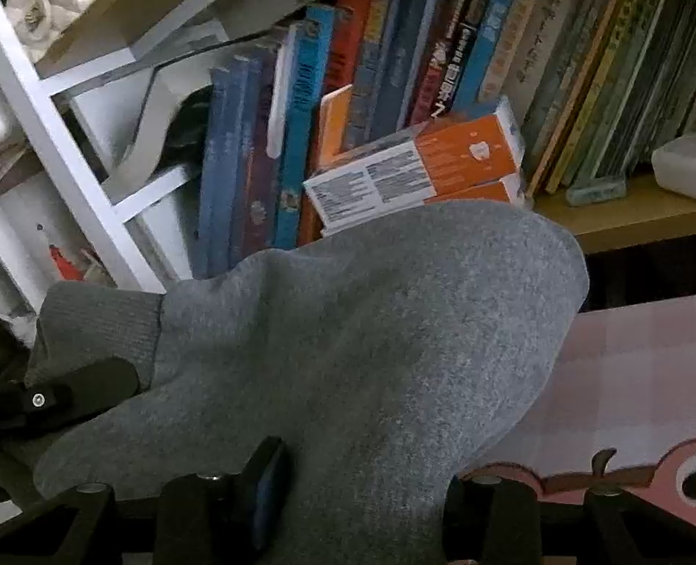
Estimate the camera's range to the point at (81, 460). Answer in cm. 14.9 cm
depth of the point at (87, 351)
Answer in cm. 19.6 cm
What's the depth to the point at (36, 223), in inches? 32.6 in
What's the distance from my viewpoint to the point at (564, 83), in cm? 32.5 cm
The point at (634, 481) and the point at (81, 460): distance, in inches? 8.0 in
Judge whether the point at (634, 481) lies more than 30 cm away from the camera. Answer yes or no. No
